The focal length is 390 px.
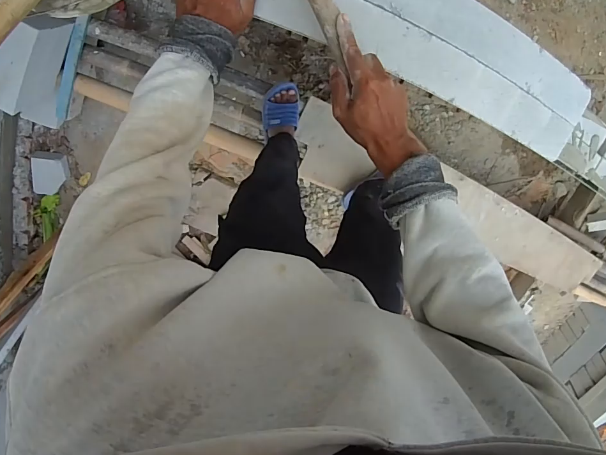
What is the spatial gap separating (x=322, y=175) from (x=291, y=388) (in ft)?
3.720

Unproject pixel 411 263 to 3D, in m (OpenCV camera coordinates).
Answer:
(0.118, 0.041, 0.419)

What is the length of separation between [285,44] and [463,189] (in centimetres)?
89.9

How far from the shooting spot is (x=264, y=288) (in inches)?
14.12

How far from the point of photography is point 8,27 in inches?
8.44

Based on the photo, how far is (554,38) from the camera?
1245 mm

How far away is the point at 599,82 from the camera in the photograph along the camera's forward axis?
4.490 feet

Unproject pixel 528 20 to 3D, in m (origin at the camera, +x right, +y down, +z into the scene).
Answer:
(0.902, -0.797, 1.205)

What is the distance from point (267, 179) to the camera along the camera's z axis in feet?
2.256

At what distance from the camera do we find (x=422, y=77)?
0.496 meters

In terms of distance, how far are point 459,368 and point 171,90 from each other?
392 millimetres

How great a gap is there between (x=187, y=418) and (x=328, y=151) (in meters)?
1.156

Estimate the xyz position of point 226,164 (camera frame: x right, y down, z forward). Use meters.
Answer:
(-0.343, -0.281, 1.725)

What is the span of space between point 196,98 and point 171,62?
0.049m

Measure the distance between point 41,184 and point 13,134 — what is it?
29.5 cm

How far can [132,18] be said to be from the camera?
4.319 feet

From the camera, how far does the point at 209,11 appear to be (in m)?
0.395

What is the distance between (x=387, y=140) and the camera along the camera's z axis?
425 mm
